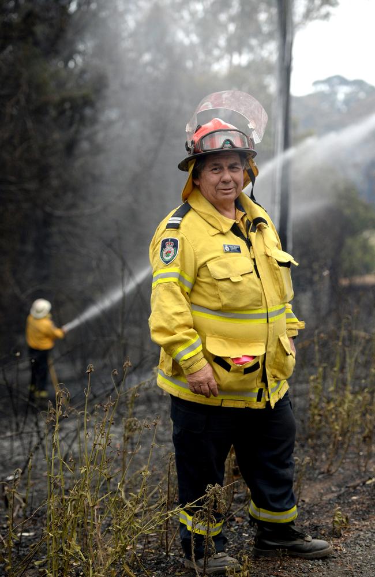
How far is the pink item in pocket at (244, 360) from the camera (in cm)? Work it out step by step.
Edge pixels: (233, 362), (254, 357)
Physical size ~ 9.3 cm
Size in the image = sqrt((254 - 233)**2 + (362 - 357)**2) = 22 px
Focal length ~ 600 px
Depth = focal length * physical size / size in the image = 600 * 9.3 / 22 = 253.6 cm
